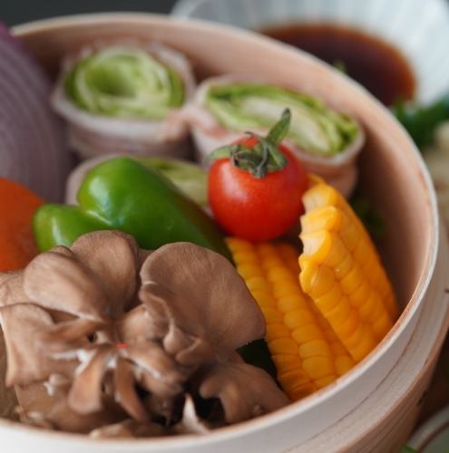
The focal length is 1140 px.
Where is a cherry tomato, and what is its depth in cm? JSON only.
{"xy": [257, 196], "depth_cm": 34.0}
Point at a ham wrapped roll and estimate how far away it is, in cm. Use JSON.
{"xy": [263, 110], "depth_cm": 39.8}
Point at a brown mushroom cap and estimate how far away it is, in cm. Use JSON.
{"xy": [200, 300], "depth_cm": 29.7}
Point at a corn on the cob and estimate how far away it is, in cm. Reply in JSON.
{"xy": [345, 272], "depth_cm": 31.9}
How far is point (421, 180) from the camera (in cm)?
35.8
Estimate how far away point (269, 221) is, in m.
0.346
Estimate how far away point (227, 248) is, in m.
0.353
